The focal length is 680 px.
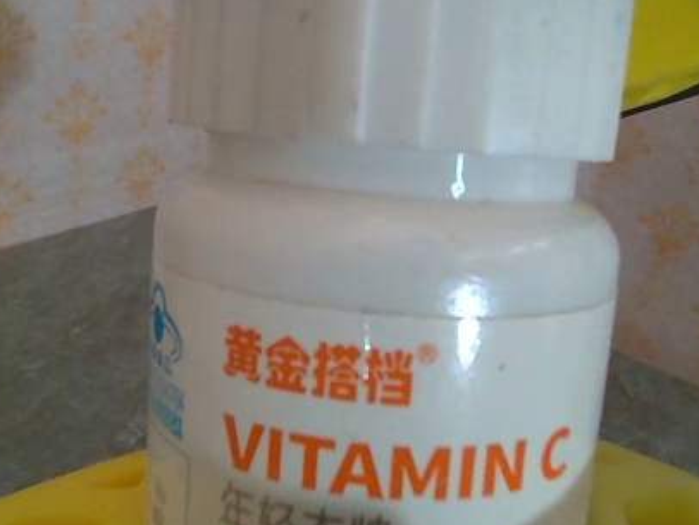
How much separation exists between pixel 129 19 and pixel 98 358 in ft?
0.923

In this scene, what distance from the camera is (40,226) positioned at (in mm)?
544

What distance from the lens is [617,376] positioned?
0.547 metres

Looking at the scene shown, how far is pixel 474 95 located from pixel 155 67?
586 mm

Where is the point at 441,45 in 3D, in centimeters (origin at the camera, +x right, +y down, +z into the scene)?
(0.6, -1.5, 4.6)

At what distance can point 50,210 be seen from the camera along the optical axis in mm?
549

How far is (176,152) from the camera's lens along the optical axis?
2.128 feet

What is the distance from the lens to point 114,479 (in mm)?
77

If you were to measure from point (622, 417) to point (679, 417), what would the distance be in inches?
2.07

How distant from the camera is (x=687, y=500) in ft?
0.223

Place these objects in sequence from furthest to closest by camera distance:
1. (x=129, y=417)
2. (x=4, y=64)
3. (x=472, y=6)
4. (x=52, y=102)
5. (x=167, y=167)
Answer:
1. (x=167, y=167)
2. (x=52, y=102)
3. (x=4, y=64)
4. (x=129, y=417)
5. (x=472, y=6)

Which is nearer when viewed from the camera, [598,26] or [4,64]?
[598,26]

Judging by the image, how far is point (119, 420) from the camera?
0.380 meters

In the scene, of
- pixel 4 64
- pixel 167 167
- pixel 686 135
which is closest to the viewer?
pixel 4 64

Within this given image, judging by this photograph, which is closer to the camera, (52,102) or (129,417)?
(129,417)

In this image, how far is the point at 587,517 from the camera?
6.6 cm

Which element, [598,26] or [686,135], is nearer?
[598,26]

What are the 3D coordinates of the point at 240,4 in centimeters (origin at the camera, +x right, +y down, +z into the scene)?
(-0.8, -1.9, 4.9)

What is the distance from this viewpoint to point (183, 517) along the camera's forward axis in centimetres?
5.7

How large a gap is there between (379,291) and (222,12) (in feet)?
0.080

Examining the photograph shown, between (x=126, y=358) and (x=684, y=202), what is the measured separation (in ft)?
1.569

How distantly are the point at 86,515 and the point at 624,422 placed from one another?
1.580ft

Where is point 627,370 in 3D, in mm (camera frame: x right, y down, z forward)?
(228, 88, 559)
